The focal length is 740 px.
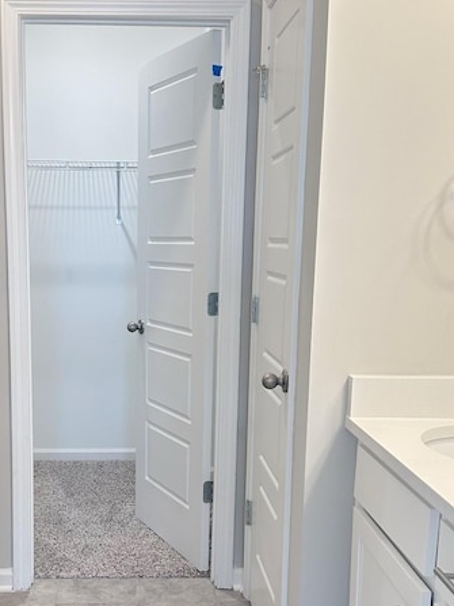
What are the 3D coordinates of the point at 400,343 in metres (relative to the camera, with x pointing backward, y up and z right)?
(-1.75, -0.10, 0.40)

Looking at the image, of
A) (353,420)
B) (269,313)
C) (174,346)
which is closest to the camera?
(353,420)

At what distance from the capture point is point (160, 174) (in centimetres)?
301

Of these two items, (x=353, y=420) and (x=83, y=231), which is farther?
(x=83, y=231)

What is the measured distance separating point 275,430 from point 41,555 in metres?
1.32

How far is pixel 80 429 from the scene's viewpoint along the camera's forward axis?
4.14 metres

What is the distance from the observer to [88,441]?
4.15 metres

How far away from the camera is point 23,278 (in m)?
2.53

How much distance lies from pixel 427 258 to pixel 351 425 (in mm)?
415

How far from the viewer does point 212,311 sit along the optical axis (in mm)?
2673

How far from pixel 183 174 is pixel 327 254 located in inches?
48.7

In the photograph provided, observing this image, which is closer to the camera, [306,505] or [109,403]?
[306,505]

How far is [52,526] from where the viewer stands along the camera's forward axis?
3.16 metres

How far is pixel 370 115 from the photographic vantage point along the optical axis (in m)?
1.71

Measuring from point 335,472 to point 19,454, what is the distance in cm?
128

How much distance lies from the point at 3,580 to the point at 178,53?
2071mm

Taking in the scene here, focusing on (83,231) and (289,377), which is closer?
(289,377)

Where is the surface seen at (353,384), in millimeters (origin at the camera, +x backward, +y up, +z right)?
(-1724, -190, 287)

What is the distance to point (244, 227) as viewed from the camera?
102 inches

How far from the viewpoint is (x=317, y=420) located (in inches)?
68.7

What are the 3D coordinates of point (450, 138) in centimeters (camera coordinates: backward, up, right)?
(-174, 36, 49)

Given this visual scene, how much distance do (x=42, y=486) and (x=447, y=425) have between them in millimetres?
2553

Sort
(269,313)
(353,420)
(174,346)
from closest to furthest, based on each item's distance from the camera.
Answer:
(353,420) → (269,313) → (174,346)
